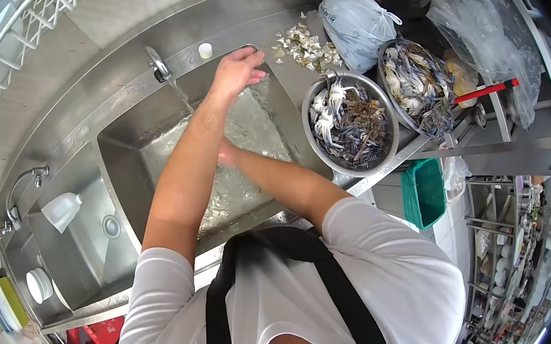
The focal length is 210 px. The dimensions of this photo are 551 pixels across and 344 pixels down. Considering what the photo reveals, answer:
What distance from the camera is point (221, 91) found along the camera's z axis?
0.336 metres

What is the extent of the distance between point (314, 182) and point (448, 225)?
229.8cm

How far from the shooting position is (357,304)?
0.156 metres

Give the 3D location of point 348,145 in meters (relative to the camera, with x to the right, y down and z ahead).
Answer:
(0.193, -0.070, 0.530)

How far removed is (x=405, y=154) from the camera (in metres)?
0.600

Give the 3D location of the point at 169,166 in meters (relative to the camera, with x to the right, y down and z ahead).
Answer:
(-0.163, -0.009, 0.296)

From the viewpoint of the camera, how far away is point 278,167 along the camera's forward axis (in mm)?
423

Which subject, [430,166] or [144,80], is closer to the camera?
[144,80]

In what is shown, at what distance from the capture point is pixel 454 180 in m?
0.976

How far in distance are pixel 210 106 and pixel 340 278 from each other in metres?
0.311

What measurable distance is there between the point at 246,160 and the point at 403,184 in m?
1.056

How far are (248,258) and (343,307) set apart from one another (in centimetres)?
19.0

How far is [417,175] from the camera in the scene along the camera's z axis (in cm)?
117.3

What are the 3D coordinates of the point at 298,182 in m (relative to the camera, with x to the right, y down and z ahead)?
(0.042, 0.020, 0.387)

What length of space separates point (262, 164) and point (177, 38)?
0.462 meters

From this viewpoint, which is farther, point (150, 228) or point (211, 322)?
point (150, 228)

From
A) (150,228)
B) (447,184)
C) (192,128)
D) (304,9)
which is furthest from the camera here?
(447,184)

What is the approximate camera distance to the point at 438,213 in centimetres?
117.7

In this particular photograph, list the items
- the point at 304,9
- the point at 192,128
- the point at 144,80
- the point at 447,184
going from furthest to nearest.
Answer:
the point at 447,184
the point at 304,9
the point at 144,80
the point at 192,128

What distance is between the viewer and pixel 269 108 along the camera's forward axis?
0.830 meters

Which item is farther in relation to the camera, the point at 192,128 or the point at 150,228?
the point at 192,128

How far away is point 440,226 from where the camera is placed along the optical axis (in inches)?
64.11

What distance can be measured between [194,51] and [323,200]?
57.9 cm
